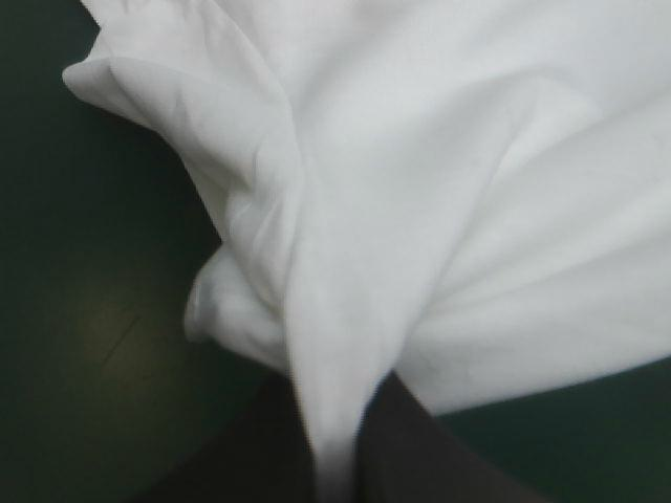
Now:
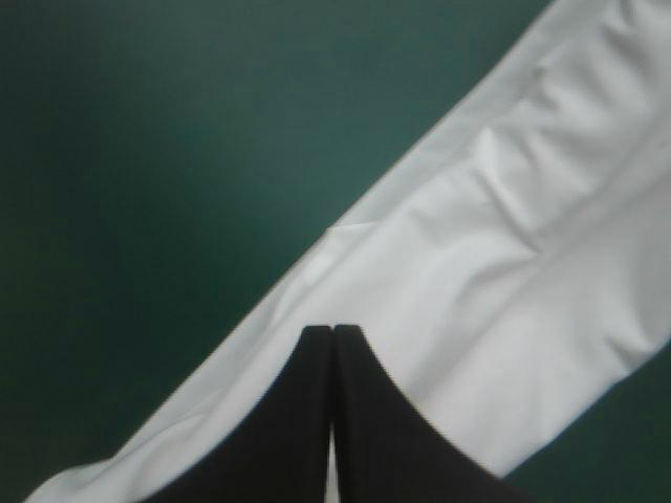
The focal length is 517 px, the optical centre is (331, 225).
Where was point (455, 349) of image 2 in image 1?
out of view
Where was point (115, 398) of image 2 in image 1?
out of view
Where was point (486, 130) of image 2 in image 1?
out of view
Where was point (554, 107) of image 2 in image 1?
out of view
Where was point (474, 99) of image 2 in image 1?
out of view
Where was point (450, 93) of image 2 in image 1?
out of view
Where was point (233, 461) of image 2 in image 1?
on the gripper
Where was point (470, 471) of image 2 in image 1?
on the gripper
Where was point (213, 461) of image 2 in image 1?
on the gripper
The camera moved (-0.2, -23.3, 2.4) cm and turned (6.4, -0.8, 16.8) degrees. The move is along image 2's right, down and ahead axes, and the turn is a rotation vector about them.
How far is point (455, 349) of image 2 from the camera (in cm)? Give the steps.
In image 1: out of view, so can't triangulate
Depth by eye ≈ 24.3 cm
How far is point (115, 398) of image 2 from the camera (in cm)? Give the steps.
In image 1: out of view, so can't triangulate
Depth by eye ≈ 24.5 cm
